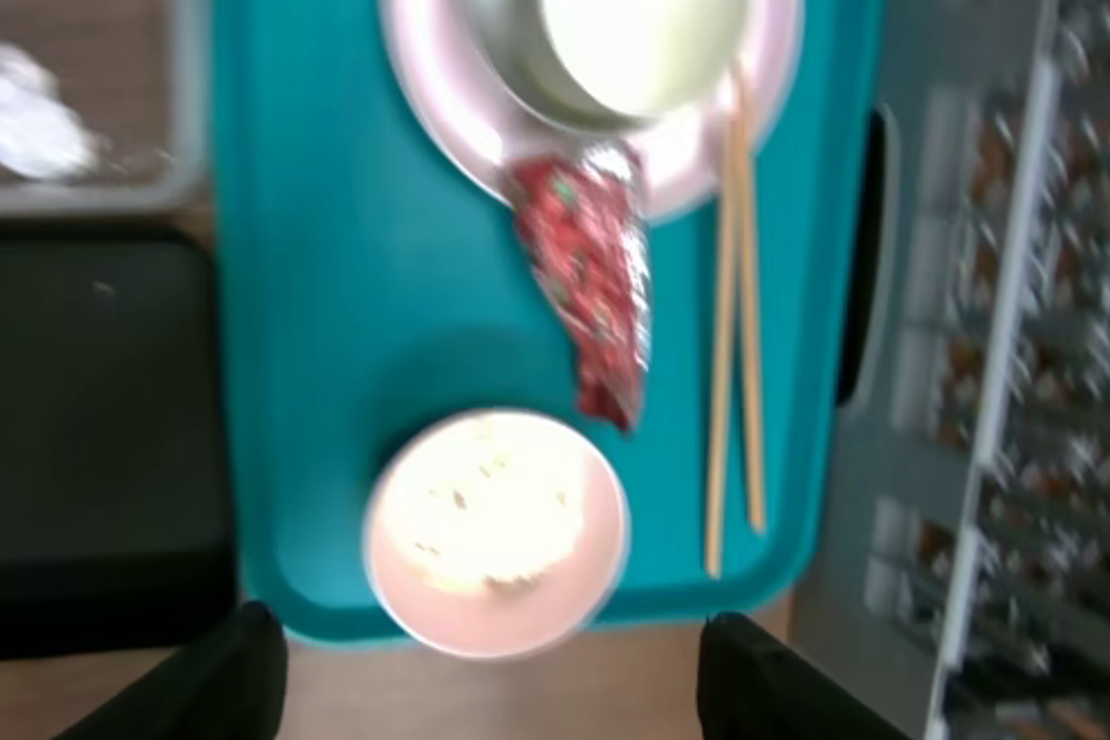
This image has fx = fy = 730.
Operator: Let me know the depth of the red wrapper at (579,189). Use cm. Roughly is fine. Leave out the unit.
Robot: 31
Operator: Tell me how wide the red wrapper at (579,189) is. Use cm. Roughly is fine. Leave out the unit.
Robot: 5
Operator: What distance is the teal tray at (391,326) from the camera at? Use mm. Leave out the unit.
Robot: 347
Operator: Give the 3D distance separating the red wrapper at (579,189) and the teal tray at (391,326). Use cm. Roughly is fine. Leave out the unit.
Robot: 11
